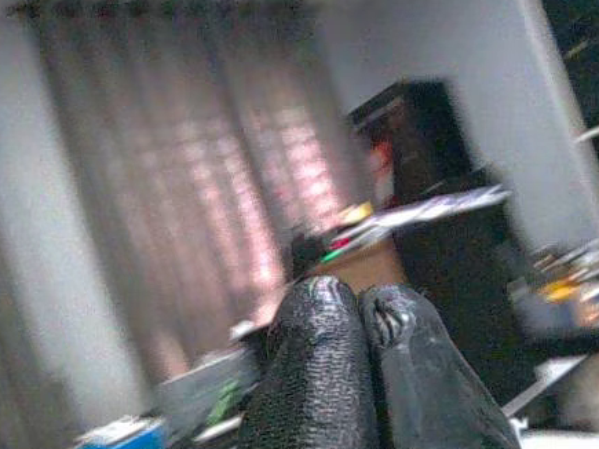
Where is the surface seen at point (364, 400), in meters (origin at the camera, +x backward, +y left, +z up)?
(-0.064, -0.008, -0.021)

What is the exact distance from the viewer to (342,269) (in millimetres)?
995

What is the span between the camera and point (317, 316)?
3.05 inches

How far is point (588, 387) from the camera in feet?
3.20

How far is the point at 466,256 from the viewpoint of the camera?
0.93m

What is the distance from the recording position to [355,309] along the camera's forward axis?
8.3 cm

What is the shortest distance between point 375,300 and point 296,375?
0.02 m

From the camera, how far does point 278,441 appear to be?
5.9 cm

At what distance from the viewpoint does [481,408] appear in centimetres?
6.2

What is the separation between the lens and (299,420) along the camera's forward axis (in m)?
0.06

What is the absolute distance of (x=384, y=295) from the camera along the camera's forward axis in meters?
0.09

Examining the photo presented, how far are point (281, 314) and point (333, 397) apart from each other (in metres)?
0.02

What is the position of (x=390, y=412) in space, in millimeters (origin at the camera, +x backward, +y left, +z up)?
(-63, -10, -22)

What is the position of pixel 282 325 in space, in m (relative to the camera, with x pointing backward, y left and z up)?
(-0.078, 0.002, -0.014)
